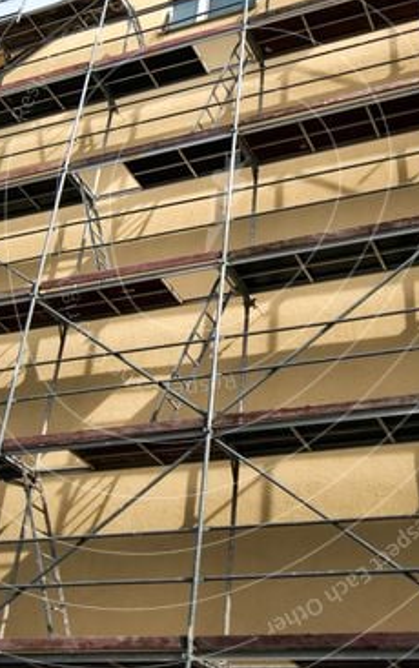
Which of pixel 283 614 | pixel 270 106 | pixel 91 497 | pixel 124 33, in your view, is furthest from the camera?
pixel 124 33

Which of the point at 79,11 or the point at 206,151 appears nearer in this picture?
the point at 206,151

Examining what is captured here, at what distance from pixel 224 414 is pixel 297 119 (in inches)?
145

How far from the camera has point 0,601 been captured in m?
9.89

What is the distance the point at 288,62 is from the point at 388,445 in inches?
234

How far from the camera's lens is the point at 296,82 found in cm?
1195

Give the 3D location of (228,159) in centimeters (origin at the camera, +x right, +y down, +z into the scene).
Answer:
(25, -228, 1129)

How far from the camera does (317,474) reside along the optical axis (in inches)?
356

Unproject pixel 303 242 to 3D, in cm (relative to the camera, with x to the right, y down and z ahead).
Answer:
(95, -93, 887)

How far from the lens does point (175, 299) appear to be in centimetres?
1036

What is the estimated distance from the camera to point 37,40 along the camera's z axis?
1556 cm

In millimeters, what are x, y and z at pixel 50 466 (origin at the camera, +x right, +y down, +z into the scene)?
(-1850, 1518, 10503)

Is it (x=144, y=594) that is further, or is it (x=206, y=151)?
(x=206, y=151)

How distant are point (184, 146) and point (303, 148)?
1479 mm

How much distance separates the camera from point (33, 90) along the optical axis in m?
13.3

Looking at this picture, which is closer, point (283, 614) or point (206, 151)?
point (283, 614)

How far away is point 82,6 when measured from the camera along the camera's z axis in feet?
49.0

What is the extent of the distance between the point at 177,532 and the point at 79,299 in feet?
10.1

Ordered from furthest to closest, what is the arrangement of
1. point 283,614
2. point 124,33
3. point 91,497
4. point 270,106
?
point 124,33 → point 270,106 → point 91,497 → point 283,614

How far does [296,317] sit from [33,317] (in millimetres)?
3439

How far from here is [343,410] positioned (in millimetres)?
7755

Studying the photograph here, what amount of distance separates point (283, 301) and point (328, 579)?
3164 millimetres

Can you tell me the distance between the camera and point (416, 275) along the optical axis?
9.52 meters
